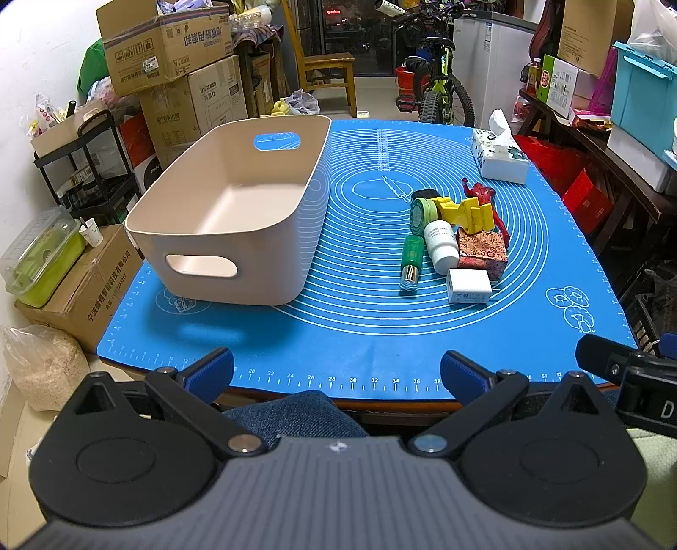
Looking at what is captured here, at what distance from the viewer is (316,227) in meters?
0.38

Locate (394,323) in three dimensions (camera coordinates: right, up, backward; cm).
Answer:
(5.5, -5.0, -33.4)

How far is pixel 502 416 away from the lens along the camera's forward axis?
0.07 metres

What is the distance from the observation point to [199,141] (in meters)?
0.42

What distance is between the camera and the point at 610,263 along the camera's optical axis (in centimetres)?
76.7

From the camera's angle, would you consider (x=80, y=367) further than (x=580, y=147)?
No

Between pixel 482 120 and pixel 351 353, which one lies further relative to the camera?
pixel 482 120

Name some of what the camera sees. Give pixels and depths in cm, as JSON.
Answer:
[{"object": "beige bin", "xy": [229, 207], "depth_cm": 48.9}]

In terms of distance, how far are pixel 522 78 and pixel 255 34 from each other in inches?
51.35

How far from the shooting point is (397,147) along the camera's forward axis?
62.8 centimetres

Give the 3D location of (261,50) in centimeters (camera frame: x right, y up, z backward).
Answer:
(-46.3, 127.0, -139.8)

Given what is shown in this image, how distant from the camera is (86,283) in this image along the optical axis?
0.72m

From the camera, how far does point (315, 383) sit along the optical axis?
0.29 meters

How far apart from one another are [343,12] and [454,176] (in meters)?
3.08

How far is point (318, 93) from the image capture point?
2.43 meters

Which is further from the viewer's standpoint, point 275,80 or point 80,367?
point 275,80

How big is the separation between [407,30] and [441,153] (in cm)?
108.1

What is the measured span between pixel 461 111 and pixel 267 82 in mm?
1131
